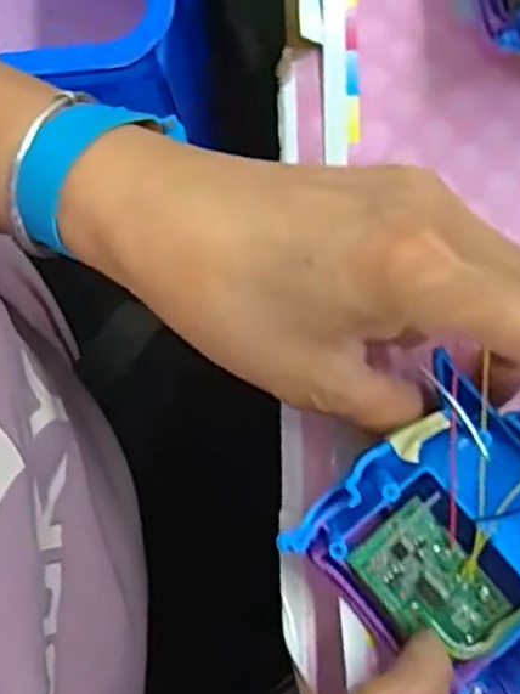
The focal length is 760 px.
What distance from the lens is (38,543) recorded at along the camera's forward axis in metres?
0.278

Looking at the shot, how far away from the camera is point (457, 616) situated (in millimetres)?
260

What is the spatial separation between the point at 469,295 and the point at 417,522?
3.35 inches

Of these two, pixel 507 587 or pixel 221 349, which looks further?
pixel 507 587

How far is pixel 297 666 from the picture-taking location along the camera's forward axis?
0.921 feet

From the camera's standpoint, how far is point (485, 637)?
25.9cm

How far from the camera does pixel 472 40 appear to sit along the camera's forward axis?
299mm

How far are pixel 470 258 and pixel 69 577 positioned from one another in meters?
0.193

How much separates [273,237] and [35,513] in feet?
0.446

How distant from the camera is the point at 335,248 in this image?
0.687 feet

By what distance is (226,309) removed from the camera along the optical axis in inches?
8.72

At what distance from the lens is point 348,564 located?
0.259 m

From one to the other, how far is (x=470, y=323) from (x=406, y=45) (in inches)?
5.74

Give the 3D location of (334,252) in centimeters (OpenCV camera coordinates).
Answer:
(2.0, -2.7, 20.9)

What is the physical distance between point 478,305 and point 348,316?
0.034 m

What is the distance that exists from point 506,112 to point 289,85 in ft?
0.282

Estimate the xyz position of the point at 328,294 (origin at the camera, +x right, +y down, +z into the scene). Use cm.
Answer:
(1.8, -1.5, 21.2)

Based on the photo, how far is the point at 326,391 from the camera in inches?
9.44

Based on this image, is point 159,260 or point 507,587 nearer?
point 159,260

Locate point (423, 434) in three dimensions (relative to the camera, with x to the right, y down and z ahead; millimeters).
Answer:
(49, 24, 243)
